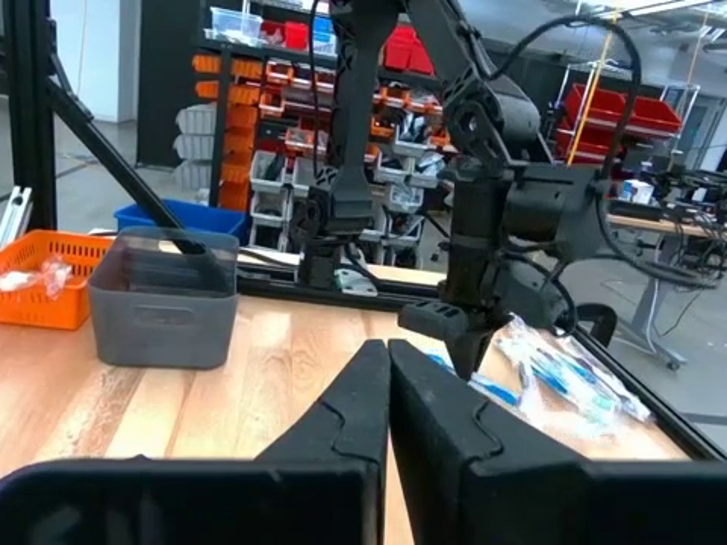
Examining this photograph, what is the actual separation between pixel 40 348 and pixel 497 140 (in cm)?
46.1

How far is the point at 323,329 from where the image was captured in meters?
0.60

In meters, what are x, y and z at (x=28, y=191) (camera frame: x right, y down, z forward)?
(-0.395, -0.095, 0.551)

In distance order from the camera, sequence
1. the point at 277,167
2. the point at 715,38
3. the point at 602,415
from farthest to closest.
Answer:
the point at 715,38
the point at 277,167
the point at 602,415

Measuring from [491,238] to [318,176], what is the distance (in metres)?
0.27

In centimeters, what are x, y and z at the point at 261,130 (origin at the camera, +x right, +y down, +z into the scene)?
(-49.8, -68.7, 235.4)

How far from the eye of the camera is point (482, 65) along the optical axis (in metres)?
0.44

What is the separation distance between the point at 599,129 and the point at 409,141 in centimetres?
275.6

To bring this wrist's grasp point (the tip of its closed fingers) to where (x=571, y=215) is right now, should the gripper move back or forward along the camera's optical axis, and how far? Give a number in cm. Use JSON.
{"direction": "forward", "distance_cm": 26.9}

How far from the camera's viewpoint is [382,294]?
69.4 centimetres

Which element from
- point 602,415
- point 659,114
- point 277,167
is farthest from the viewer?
point 659,114

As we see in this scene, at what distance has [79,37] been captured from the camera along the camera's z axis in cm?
439.7

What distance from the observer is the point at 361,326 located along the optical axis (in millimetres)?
627

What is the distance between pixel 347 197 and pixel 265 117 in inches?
73.67

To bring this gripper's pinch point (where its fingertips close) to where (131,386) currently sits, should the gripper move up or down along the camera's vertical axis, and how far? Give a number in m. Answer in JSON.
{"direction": "down", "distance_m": 0.084}

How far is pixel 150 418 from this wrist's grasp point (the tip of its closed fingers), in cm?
35.5

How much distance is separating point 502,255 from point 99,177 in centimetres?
405.6

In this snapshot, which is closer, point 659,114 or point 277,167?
point 277,167

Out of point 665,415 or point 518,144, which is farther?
point 665,415

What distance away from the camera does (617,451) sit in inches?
18.87

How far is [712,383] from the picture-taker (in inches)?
100.62

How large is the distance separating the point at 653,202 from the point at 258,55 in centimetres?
210.4

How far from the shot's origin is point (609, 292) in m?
3.48

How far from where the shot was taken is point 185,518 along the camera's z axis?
0.112ft

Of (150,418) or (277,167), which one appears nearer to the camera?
(150,418)

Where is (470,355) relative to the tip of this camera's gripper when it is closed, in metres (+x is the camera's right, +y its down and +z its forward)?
(0.098, 0.060, 0.368)

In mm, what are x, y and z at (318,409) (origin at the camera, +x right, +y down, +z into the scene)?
(-7, 20, 71)
